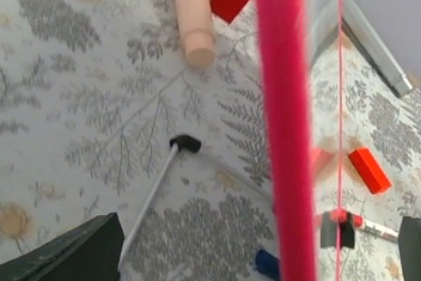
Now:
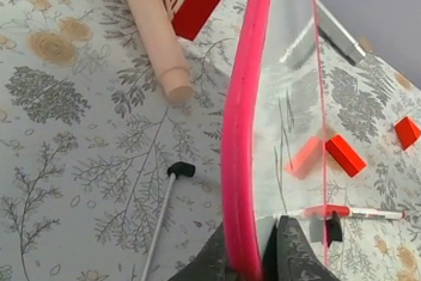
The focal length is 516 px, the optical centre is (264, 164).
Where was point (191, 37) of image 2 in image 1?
[228, 19]
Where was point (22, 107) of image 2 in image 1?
[27, 19]
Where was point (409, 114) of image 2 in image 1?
out of view
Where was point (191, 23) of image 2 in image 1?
[230, 6]
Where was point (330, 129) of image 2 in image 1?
[359, 143]
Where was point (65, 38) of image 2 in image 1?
out of view
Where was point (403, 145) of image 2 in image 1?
out of view
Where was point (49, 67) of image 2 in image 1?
out of view
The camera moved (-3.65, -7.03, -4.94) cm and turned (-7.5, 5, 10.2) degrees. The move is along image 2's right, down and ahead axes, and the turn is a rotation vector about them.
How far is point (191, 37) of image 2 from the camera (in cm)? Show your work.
Same point in image 1: (228, 19)
Lens distortion: small
Without the rotation = (228, 19) rotated by (7.5, -5, -10.2) degrees = (147, -46)
Parallax in y = -46 − 37 = -83 px
Pixels from centre = -46 − 164 = -210 px
Depth = (focal length × move down − pixels from centre × move ahead) / parallax = (516 × (-7.03) − (-210) × (-4.94)) / (-83) = (-3627.48 − 1037.4) / (-83) = -4664.88 / (-83) = 56.2 cm
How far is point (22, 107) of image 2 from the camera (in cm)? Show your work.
Same point in image 1: (27, 19)
Lens distortion: small
Without the rotation = (27, 19) rotated by (7.5, -5, -10.2) degrees = (-72, -12)
Parallax in y = -12 − 107 = -119 px
Pixels from centre = -12 − 164 = -176 px
Depth = (focal length × move down − pixels from centre × move ahead) / parallax = (516 × (-7.03) − (-176) × (-4.94)) / (-119) = (-3627.48 − 869.44) / (-119) = -4496.92 / (-119) = 37.8 cm
